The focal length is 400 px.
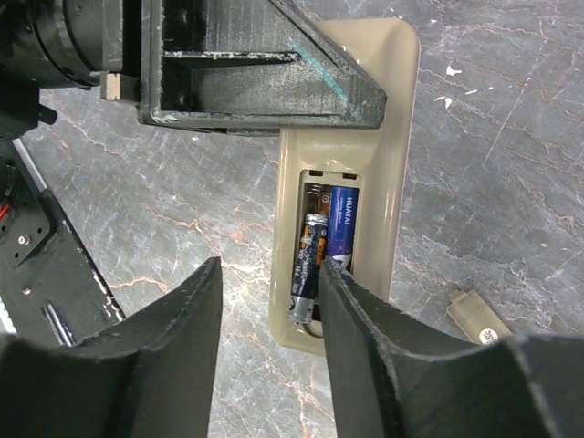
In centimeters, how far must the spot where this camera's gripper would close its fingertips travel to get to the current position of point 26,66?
16.3

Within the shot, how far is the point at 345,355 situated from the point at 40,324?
1.330 ft

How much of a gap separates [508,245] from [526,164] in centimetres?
5.8

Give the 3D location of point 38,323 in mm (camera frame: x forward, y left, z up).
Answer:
(391, 260, -107)

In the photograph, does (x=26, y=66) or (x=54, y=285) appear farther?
(x=54, y=285)

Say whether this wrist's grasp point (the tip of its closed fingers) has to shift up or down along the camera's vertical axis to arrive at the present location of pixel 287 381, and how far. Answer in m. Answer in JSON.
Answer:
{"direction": "down", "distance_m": 0.111}

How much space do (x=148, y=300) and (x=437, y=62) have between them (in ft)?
1.049

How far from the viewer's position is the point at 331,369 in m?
0.121

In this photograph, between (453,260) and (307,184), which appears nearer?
(307,184)

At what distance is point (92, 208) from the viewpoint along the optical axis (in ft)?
1.303

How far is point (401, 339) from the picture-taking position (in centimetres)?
7.5

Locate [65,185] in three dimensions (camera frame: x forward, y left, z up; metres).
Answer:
(0.414, 0.245, 0.036)

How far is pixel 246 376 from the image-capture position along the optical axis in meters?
0.320

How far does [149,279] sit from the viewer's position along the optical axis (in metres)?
0.363

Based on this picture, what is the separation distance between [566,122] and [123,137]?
0.382m

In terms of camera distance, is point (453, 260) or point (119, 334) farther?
point (453, 260)

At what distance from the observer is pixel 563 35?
28.6 cm

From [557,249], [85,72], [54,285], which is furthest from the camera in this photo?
[54,285]

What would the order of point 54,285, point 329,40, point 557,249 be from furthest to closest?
1. point 54,285
2. point 557,249
3. point 329,40

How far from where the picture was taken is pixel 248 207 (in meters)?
0.343

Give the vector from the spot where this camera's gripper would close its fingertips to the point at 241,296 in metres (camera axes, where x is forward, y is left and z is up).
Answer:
(0.183, 0.035, -0.048)

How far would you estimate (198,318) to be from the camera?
0.323 feet

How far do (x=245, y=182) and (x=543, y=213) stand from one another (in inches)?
8.88

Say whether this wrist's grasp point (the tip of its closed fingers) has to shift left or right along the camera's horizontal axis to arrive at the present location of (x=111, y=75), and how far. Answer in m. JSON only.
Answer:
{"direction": "left", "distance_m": 0.056}

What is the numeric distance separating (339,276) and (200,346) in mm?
47

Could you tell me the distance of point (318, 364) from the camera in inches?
11.95

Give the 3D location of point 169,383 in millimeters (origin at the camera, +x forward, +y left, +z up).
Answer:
(73, 23, -31)
